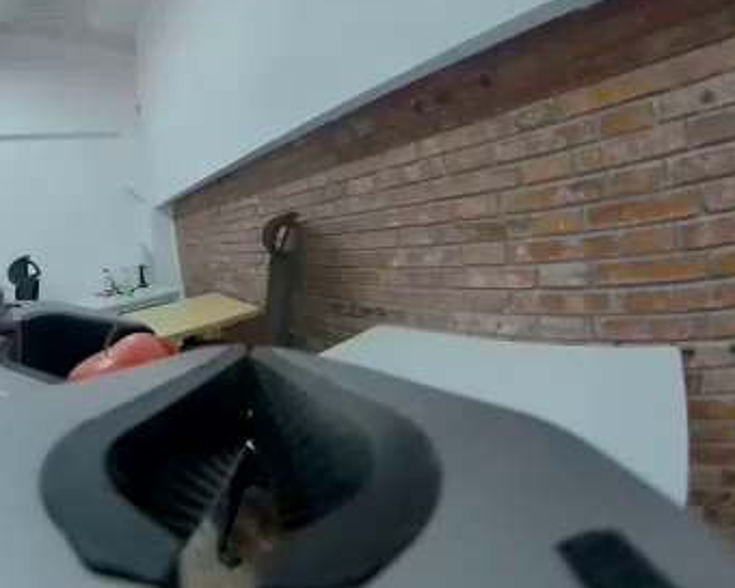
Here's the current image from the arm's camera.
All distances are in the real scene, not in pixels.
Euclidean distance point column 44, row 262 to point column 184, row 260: 1.00 m
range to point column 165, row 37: 1.29 m
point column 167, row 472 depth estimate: 0.07 m
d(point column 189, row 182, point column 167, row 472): 1.75 m
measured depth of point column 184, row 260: 2.09 m
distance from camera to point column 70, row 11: 1.13 m
